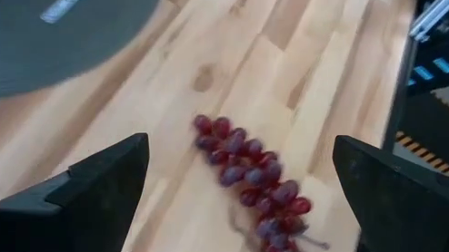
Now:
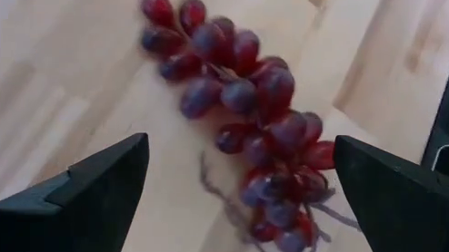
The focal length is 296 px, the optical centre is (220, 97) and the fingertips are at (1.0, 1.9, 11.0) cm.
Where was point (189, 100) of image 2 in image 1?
[224, 177]
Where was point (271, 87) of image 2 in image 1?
[270, 171]
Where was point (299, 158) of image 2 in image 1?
[287, 208]
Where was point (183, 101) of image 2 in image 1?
[220, 177]
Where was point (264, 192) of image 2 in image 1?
[270, 227]
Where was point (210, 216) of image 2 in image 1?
[237, 245]
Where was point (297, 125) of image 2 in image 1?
[286, 191]
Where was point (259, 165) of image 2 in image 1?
[265, 213]
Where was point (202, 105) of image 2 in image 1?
[232, 180]
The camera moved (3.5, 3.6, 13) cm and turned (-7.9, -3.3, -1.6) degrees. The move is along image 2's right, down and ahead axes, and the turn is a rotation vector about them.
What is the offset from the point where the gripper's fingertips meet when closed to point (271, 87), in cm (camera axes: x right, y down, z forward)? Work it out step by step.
Same point in image 1: (270, 171)
Lens distortion: small
Without the rotation = (270, 171) rotated by (7.9, 3.3, 1.6) degrees = (285, 131)
Disparity in y = 131 - 87 = 44 px
Pixels from centre = 131 - 97 = 34 px
Depth = (focal length * move down - pixels from centre * move ahead) / disparity = (296 * 3.6 - 34 * 13) / 44 = (1065.6 - 442) / 44 = 623.6 / 44 = 14.2 cm
Right of the camera = (x - centre x) * depth / focal length = (271 - 220) * 14.2 / 296 = 2.4 cm
Down from the camera = (y - centre y) * depth / focal length = (87 - 97) * 14.2 / 296 = -0.5 cm
Offset = (right, down, depth) - fingertips = (2.4, -0.5, 14.2) - (1.0, 1.9, 11.0) = (1.4, -2.4, 3.2) cm
If I closed now, would that point be between the fingertips? no
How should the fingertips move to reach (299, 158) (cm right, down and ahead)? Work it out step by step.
Same point in image 1: (287, 208)
Lens distortion: small
Without the rotation = (287, 208) rotated by (7.9, 3.3, 1.6) degrees = (300, 167)
Disparity in y = 167 - 158 = 9 px, too small to triangulate
Estimated depth: about 15.0 cm
Right of the camera = (x - centre x) * depth / focal length = (299 - 220) * 15.0 / 296 = 4.0 cm
Down from the camera = (y - centre y) * depth / focal length = (158 - 97) * 15.0 / 296 = 3.1 cm
Offset = (right, down, depth) - fingertips = (4.0, 3.1, 15.0) - (1.0, 1.9, 11.0) = (3.0, 1.2, 4.0) cm
If I closed now, would that point be between the fingertips? no
